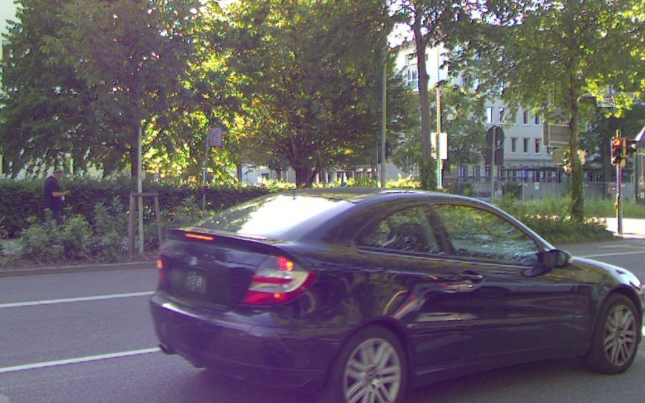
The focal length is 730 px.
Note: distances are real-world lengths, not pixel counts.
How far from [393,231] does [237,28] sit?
71.2 feet

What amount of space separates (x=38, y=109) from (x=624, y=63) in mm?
16721

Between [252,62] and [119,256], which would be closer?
[119,256]

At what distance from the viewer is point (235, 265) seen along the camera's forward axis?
4.00 metres

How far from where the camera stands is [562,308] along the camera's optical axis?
589 centimetres

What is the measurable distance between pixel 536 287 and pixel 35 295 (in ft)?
20.3

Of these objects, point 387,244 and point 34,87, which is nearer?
point 387,244

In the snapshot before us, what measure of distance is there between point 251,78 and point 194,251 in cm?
1993

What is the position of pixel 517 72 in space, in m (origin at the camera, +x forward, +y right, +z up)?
(22.35, 5.45, 3.61)

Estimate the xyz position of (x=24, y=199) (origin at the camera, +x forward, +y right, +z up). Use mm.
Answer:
(17958, -7759, 28)

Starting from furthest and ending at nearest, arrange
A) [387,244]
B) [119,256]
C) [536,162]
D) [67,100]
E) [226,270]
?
[536,162], [67,100], [387,244], [119,256], [226,270]

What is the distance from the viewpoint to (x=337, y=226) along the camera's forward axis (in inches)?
226

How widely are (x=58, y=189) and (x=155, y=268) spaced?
13.3 meters

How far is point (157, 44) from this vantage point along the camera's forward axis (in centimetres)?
1389

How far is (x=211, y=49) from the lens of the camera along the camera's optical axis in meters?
24.3

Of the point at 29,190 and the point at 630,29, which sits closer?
the point at 29,190

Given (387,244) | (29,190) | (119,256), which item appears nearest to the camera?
(119,256)

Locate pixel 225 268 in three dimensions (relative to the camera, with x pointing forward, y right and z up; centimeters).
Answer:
(409, -56, -36)

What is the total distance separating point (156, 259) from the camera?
4.14 m

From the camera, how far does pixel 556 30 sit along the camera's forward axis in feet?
72.3

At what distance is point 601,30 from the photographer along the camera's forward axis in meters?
21.2

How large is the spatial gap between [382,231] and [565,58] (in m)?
20.6

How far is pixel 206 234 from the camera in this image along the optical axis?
418 cm
